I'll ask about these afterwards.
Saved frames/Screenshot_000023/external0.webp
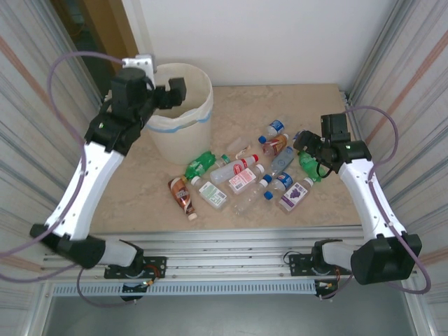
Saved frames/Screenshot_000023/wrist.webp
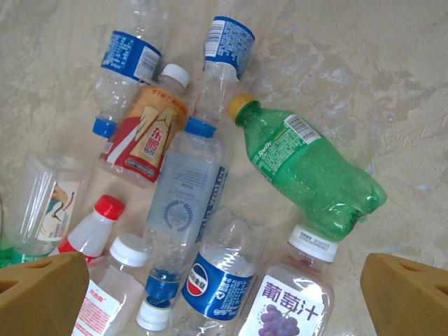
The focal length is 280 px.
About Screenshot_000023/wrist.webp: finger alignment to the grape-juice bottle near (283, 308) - 50mm right, 137mm down
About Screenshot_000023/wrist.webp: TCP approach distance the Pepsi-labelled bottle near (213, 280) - 94mm
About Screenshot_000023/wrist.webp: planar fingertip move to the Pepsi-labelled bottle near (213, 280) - 9mm left, 118mm down
